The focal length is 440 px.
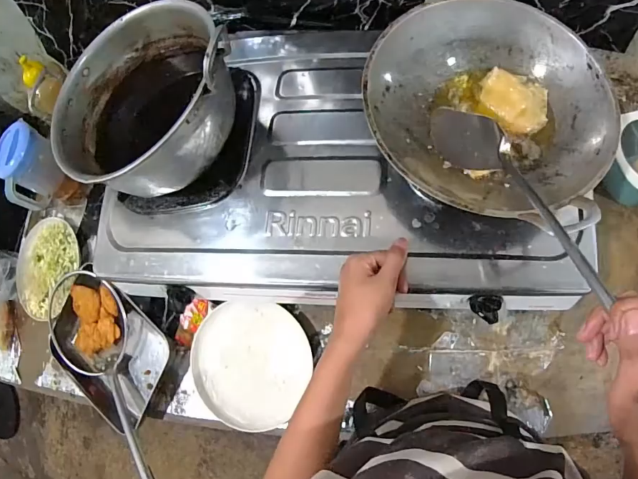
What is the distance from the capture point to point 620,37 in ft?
1.726

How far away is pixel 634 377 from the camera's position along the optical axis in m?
0.213

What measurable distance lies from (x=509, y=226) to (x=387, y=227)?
0.148 metres

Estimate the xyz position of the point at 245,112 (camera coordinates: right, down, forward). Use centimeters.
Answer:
(-10.8, -17.5, 59.5)

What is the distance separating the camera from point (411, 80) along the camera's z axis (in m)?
0.504

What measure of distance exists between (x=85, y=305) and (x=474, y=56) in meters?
0.728

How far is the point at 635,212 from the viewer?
57.0cm

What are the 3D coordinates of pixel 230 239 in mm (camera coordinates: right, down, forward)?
(-114, -1, 558)

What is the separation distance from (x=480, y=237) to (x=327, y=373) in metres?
0.239

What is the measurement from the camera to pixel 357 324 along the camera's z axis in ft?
1.437

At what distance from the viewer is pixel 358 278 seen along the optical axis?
462 mm

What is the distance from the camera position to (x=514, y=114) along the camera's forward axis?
48.4 centimetres

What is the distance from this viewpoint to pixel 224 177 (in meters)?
0.582

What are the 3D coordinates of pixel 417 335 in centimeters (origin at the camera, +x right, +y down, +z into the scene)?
(13.8, 13.6, 60.3)

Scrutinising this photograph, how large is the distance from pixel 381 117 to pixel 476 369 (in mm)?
369

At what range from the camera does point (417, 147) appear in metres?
0.475

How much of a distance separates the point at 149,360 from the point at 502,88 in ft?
2.208

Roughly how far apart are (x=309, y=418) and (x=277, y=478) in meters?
0.073
